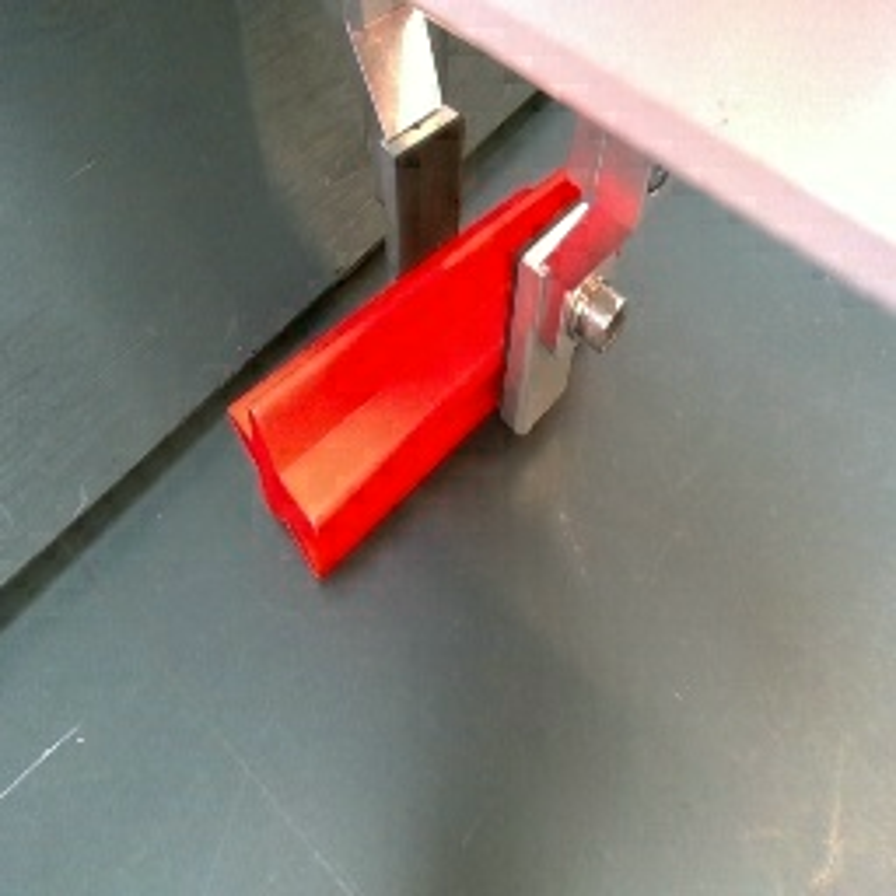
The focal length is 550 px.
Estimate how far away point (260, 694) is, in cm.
11.4
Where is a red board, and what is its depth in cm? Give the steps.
Position in the image: (348, 428)
Endpoints: (369, 303), (482, 418)
Apparent size = sqrt((482 - 369)**2 + (418 - 303)**2) = 161 px
Physical size ~ 3.8 cm
Distance from the camera = focal length * physical size / apparent size = 550 * 3.8 / 161 = 13.0 cm
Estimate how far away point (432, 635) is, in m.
0.120
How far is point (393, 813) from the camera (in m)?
0.102
